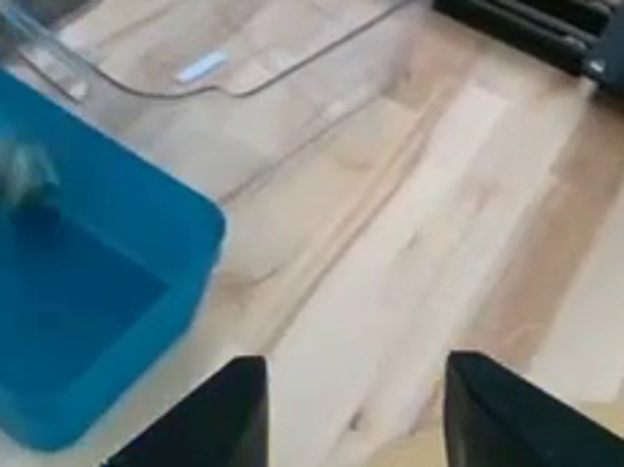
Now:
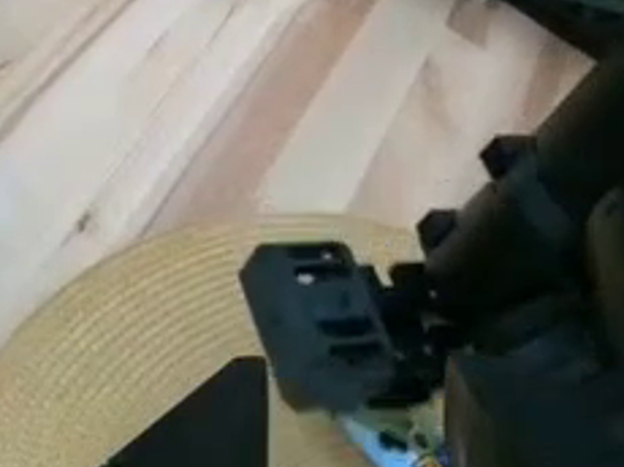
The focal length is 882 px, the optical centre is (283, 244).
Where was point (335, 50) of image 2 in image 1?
[588, 232]
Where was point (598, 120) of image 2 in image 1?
moved
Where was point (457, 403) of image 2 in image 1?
on the gripper
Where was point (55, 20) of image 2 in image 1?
[318, 225]
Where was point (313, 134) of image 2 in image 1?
[574, 320]
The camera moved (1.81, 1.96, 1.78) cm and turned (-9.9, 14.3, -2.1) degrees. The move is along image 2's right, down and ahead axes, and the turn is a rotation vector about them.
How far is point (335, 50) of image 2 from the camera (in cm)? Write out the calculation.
Same point in image 1: (588, 232)
Lens distortion: small
Corrected for the turn = (588, 232) rotated by (9.9, -14.3, 2.1) degrees = (362, 89)
Shift in y = 89 - 50 = 39 px
Pixels from centre = 89 - 244 = -155 px
Depth = (focal length * move down - pixels from centre * move ahead) / shift = (882 * 1.96 - (-155) * 1.78) / 39 = (1728.72 - (-275.9)) / 39 = 2004.62 / 39 = 51.4 cm
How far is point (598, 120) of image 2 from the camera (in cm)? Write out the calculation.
Same point in image 1: it moved, so can't triangulate
Depth ≈ 24.2 cm
